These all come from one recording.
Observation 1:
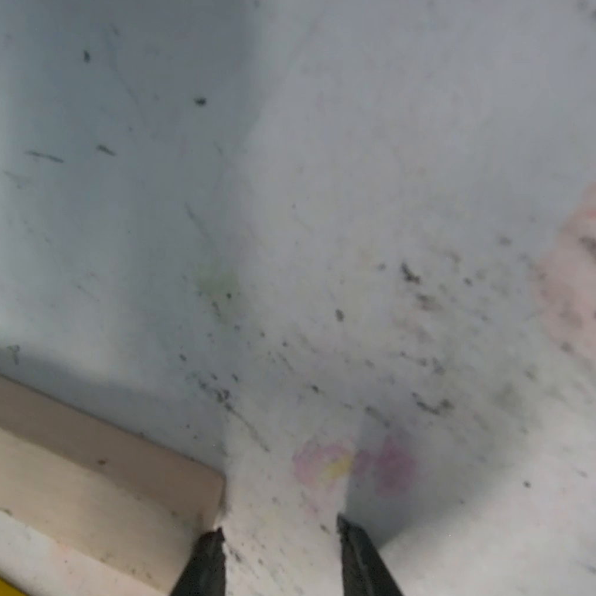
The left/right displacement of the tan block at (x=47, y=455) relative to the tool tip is 5 centimeters to the left.
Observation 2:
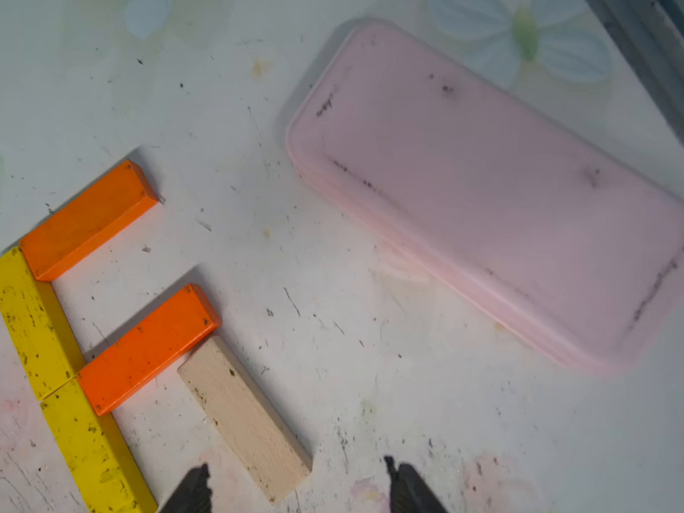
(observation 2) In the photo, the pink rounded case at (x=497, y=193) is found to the right of the gripper.
